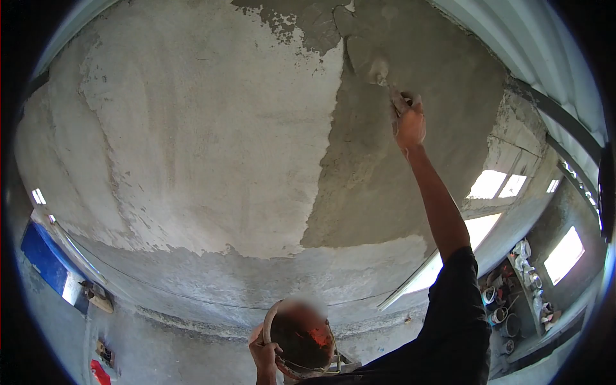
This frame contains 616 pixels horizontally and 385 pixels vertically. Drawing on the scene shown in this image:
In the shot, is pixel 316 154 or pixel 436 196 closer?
pixel 436 196

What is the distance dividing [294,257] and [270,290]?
17.70 inches

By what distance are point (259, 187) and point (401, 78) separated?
0.564 meters

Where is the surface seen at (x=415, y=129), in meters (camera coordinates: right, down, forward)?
(0.207, -0.124, 0.339)

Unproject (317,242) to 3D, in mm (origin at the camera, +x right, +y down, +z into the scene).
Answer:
(30, 232, 891)

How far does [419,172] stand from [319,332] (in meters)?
0.627

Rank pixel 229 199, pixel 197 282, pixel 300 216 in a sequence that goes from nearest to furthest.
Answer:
pixel 229 199
pixel 300 216
pixel 197 282

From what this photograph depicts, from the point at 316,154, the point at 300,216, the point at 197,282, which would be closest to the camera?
the point at 316,154

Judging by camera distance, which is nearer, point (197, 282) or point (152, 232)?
point (152, 232)

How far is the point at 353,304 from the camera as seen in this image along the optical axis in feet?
5.173

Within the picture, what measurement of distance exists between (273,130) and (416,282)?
1.566 meters

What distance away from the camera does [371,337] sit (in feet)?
6.730

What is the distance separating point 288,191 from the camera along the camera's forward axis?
67.6 centimetres

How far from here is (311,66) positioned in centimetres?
41.2

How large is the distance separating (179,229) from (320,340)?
0.758m

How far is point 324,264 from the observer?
41.21 inches

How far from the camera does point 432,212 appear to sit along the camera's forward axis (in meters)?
0.346

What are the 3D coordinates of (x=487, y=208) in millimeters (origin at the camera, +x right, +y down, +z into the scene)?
(1211, 112, 949)

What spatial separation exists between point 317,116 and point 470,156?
0.697m

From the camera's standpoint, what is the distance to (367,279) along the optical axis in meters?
1.260

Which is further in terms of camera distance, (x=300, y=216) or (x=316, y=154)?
(x=300, y=216)

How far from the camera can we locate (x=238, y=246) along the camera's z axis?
2.805ft

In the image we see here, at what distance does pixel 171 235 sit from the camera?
2.513 feet
